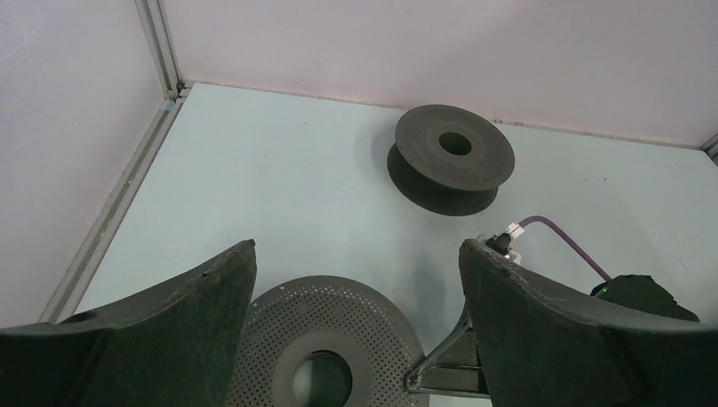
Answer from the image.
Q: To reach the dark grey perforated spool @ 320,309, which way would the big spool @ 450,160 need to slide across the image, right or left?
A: Left.
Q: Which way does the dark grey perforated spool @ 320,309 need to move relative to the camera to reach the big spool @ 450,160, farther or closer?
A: Farther.
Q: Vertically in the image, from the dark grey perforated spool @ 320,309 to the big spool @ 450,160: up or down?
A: Up.
